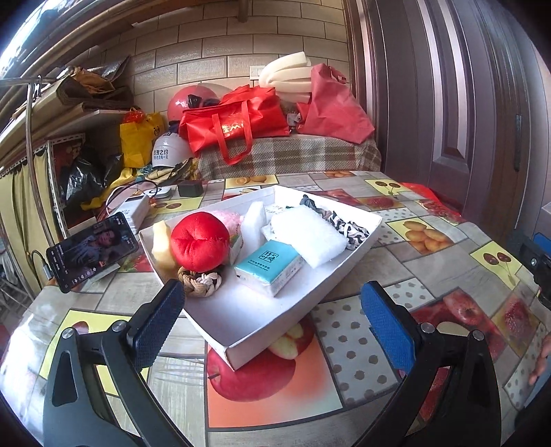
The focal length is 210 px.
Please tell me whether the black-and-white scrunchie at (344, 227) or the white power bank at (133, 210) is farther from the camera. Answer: The white power bank is deeper.
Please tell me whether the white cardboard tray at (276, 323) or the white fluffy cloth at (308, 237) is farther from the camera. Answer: The white fluffy cloth is deeper.
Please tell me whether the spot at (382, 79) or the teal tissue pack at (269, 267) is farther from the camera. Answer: The spot at (382, 79) is deeper.
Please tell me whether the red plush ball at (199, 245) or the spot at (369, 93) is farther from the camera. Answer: The spot at (369, 93) is deeper.
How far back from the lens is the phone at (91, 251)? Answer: Around 0.233 metres.
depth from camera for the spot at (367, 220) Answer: It's roughly 0.317 metres from the lens.
